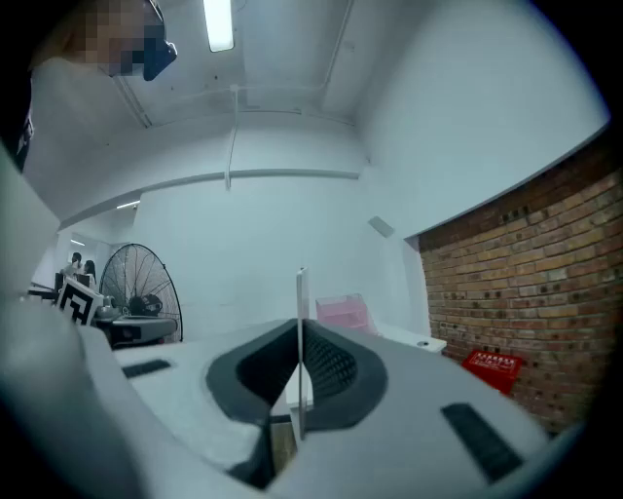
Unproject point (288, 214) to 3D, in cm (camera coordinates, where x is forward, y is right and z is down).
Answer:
(111.3, -16.1, -26.4)

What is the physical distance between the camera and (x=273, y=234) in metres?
1.06

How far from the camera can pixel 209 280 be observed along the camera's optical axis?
3.003ft

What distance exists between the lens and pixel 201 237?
0.97 metres

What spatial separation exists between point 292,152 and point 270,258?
37.99 inches

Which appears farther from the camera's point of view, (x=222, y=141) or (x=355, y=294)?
(x=222, y=141)

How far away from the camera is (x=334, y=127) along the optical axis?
135.2cm

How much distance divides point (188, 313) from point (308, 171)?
146.9cm

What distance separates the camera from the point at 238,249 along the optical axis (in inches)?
39.16

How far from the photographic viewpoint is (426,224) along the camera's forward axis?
82.7 centimetres

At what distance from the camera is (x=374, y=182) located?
3.750 feet

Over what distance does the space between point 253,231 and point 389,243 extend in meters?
1.11

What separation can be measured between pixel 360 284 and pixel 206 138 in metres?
1.99

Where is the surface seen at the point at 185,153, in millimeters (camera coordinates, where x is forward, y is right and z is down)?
(1029, -1216, -938)

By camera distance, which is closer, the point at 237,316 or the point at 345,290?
the point at 237,316

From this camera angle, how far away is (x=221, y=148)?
109.0cm

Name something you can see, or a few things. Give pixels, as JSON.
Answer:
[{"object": "thin sheet", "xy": [300, 321]}]
